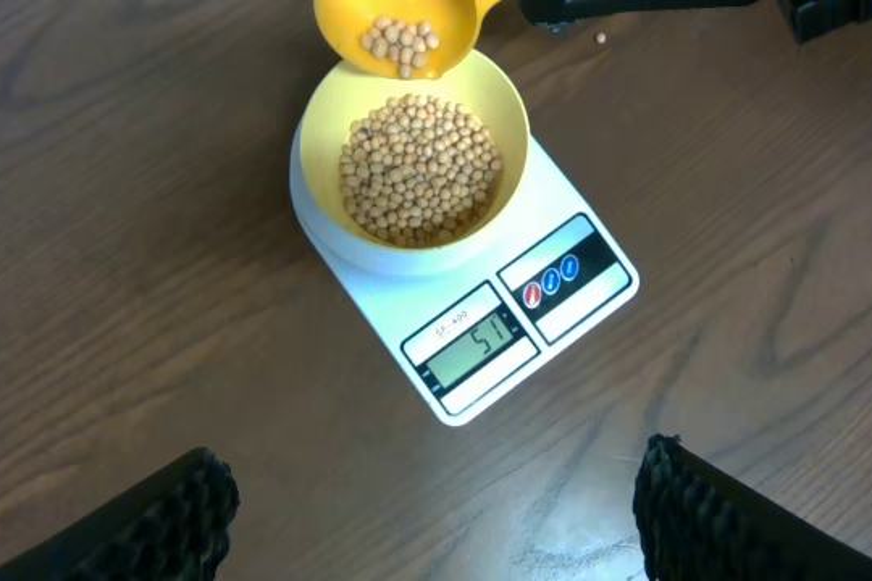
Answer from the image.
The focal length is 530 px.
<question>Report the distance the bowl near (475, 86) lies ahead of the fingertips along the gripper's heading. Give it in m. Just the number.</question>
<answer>0.245</answer>
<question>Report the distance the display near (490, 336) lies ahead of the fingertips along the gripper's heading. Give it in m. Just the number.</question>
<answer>0.203</answer>
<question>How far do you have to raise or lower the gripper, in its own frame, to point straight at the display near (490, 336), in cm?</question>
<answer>9.2 down</answer>
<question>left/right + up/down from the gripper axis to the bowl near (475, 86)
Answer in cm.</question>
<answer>2.3 right, then 4.6 up</answer>
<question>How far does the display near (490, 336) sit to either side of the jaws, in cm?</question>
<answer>3.4 right</answer>
